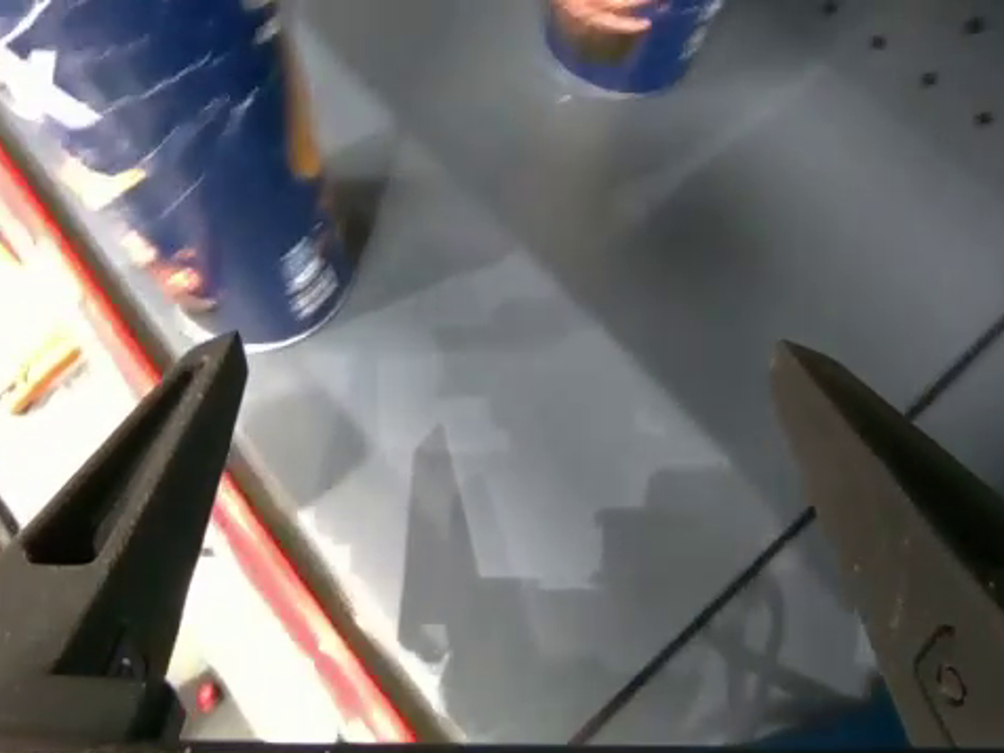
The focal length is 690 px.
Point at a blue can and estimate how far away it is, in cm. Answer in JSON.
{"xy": [623, 43], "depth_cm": 26.3}
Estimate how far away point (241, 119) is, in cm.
14.4
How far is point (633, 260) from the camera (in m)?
0.26
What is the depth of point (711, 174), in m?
0.28
